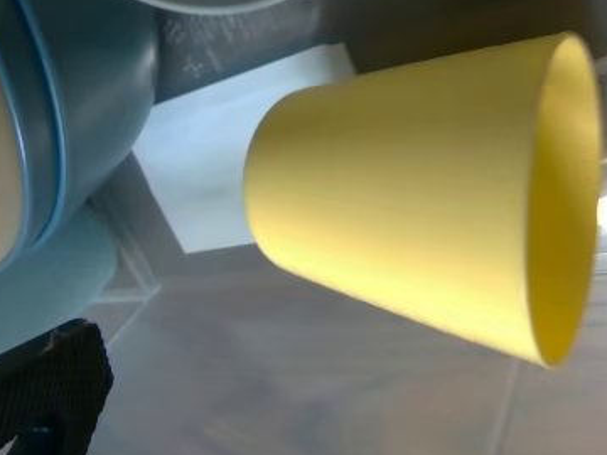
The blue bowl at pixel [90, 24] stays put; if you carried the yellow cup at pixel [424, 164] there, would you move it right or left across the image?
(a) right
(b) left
(b)
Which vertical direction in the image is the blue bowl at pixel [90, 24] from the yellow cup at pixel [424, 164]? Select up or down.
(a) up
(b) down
(a)
